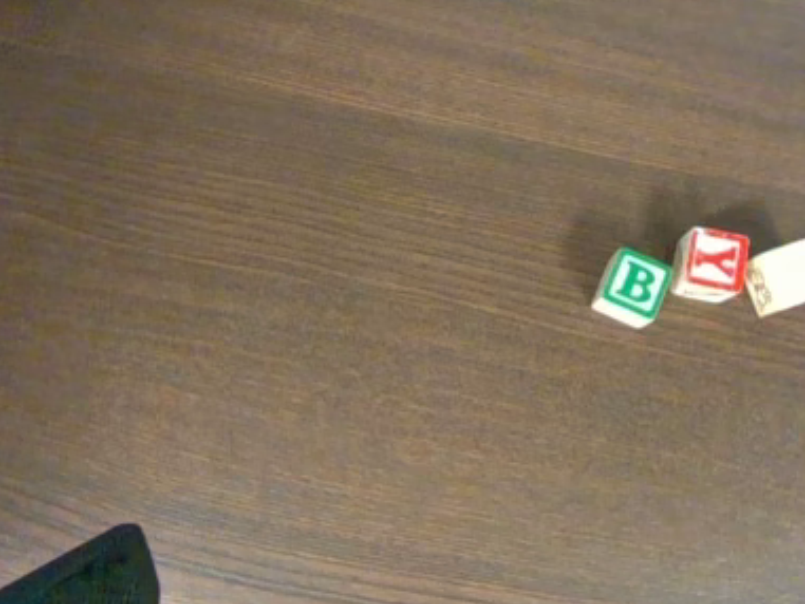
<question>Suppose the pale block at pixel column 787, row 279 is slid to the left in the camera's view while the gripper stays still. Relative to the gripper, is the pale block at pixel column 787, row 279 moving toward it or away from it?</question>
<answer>toward it</answer>
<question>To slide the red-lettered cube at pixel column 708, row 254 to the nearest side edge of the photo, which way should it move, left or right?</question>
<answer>right</answer>
